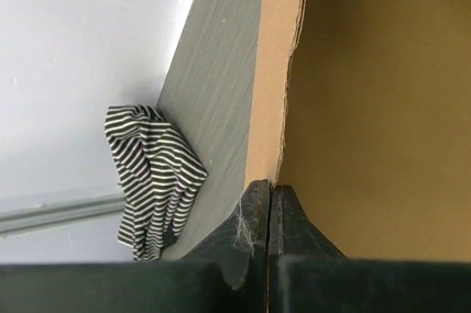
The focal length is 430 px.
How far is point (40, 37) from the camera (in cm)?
50.8
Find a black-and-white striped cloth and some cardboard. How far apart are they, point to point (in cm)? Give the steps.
Black-and-white striped cloth: at (162, 172), depth ≈ 59.1 cm
Cardboard: at (450, 131), depth ≈ 23.3 cm
Difference across the image ≈ 25.2 cm
Depth difference = 59.1 - 23.3 = 35.8 cm
Straight-line distance = √(difference across the image² + depth difference²) = √(25.2² + 35.8²) = 43.8 cm
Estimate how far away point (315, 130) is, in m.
0.205
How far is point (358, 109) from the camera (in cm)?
21.1
